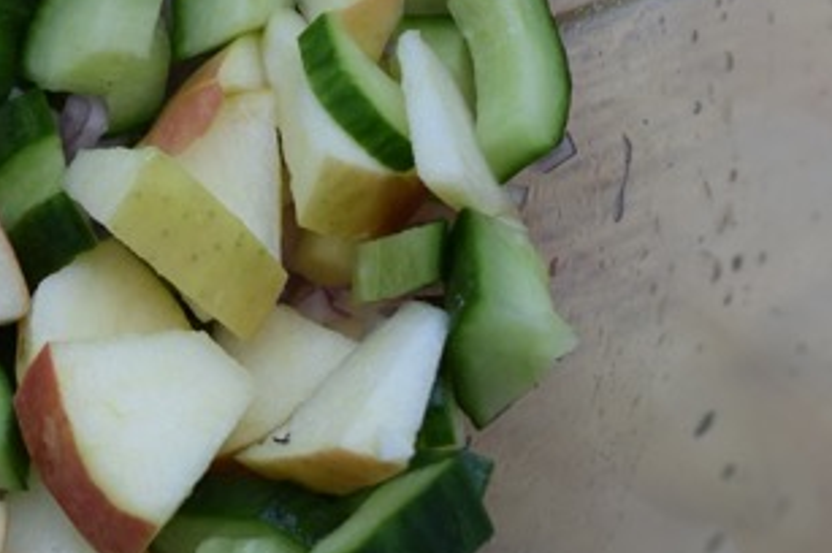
**Question:** Is the breadth of the apple piece with red skin seen at (x=128, y=429) smaller than 0.044 m? Yes or no?
**Answer:** Yes

